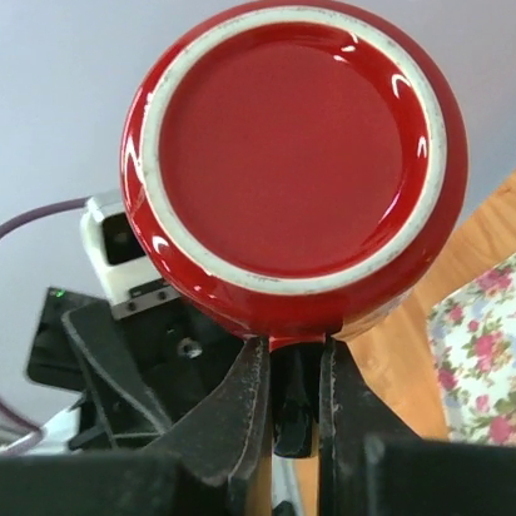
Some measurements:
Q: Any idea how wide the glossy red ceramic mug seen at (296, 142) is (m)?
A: 0.078 m
